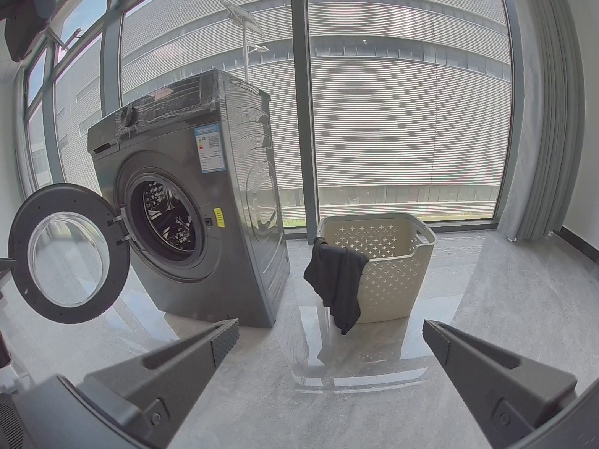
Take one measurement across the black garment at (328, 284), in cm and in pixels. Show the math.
True span: about 17.2 cm
Opposite edges: (303, 276), (357, 294)
Apparent span = sqrt((357 - 303)^2 + (294 - 276)^2) = 57 px
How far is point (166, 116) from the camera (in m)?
0.358
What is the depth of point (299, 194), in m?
1.232
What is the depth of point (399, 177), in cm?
122.1
